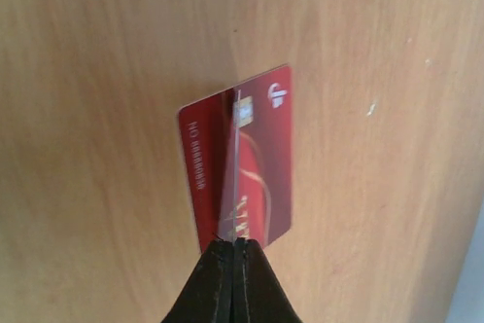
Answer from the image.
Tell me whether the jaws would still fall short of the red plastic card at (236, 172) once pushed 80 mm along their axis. no
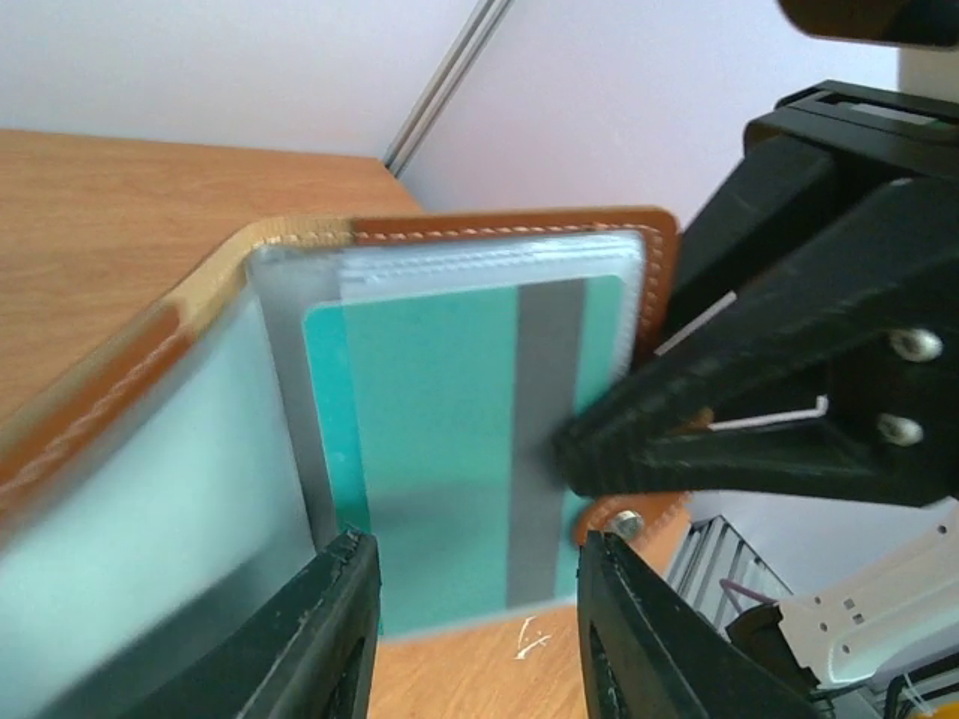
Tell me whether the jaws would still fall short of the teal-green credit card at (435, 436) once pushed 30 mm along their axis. no
